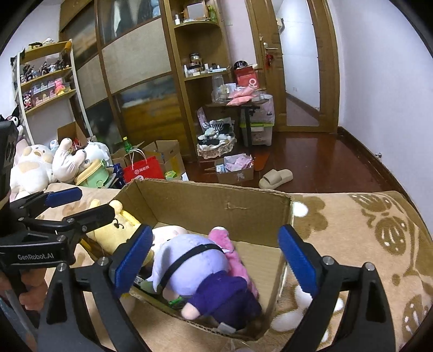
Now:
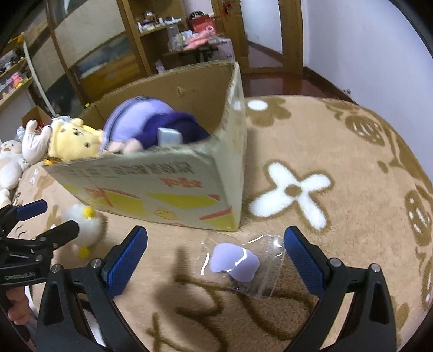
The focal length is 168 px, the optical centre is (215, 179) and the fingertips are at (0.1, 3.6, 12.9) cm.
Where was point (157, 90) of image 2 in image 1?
[204, 196]
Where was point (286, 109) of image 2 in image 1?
[324, 216]
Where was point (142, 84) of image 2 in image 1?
[189, 186]
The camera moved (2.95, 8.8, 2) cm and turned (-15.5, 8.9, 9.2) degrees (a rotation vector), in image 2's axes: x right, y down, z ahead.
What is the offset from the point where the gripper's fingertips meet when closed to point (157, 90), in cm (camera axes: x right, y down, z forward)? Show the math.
Match in image 1: (204, 196)
Lens distortion: too large to triangulate
Depth ≈ 18.9 cm
Right of the camera ≈ -7.7 cm
Down from the camera ≈ -11.8 cm
Offset = (right, down, depth) − fingertips = (-7.7, -11.8, 18.9) − (0.1, 3.6, 12.9) = (-7.8, -15.4, 6.0) cm
Is that point where the fingertips would close? no
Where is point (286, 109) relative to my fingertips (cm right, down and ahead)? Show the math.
Match in image 1: (324, 216)
Lens distortion: too large to triangulate
Depth ≈ 25.2 cm
Right of the camera ≈ 12.2 cm
Down from the camera ≈ -12.2 cm
Offset = (right, down, depth) − fingertips = (12.2, -12.2, 25.2) − (0.1, 3.6, 12.9) = (12.1, -15.8, 12.3) cm
Is that point where the fingertips would close? no
